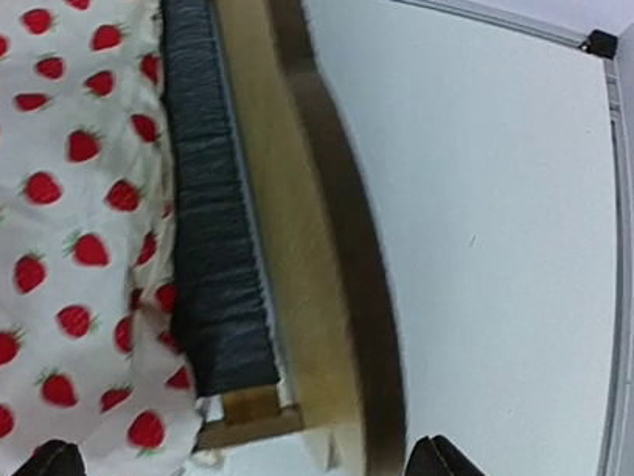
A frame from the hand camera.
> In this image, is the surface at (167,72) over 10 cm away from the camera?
Yep.
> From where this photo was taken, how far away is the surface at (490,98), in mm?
Around 420 mm.
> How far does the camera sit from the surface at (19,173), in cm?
The camera is 21.4 cm from the surface at (19,173).
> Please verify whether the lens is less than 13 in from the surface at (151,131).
Yep.
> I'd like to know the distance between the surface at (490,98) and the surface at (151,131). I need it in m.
Best guess: 0.289 m.
